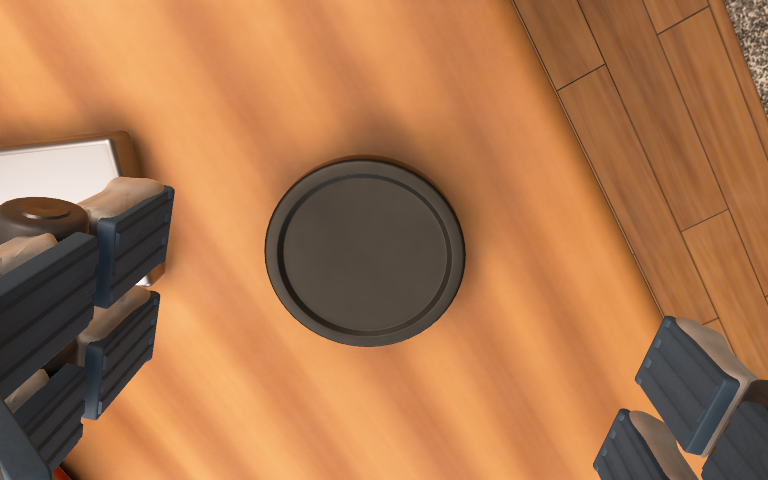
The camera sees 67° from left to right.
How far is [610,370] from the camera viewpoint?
0.813ft

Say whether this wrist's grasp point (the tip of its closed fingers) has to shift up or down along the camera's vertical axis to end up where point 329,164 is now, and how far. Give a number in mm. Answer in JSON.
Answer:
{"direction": "up", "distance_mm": 50}

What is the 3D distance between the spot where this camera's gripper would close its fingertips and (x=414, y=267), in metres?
0.071

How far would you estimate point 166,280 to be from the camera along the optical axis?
9.54 inches

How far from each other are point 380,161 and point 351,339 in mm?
71

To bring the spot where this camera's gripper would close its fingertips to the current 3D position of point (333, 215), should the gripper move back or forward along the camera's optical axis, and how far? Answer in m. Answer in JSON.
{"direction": "forward", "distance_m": 0.063}

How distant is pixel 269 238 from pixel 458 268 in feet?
0.229

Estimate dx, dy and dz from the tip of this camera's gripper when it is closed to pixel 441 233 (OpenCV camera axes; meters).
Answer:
(0.017, -0.026, 0.064)

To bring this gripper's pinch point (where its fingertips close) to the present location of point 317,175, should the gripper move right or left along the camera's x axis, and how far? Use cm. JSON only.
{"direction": "left", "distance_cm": 2.7}

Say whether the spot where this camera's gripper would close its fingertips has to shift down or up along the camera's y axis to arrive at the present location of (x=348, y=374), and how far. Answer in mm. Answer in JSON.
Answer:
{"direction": "down", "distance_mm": 35}

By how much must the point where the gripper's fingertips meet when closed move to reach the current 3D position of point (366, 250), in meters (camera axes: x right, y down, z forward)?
(-0.010, -0.020, 0.067)

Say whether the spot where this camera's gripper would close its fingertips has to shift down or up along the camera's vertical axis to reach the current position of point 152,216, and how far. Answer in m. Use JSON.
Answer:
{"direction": "up", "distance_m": 0.029}

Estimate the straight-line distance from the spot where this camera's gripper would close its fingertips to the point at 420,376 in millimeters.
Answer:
112

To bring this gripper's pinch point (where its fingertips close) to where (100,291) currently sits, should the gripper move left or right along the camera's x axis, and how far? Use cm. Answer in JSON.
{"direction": "left", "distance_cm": 6.0}

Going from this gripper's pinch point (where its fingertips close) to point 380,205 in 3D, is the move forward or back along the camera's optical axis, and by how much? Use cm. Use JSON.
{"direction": "forward", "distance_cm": 6.1}

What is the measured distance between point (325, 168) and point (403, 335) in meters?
0.071

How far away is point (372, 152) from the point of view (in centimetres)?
22.0

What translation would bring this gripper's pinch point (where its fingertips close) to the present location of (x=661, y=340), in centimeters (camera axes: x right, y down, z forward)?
(6.2, 0.0, -0.8)

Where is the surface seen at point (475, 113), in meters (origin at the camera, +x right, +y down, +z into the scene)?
(0.034, -0.046, 0.214)

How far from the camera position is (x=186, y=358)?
0.836 ft
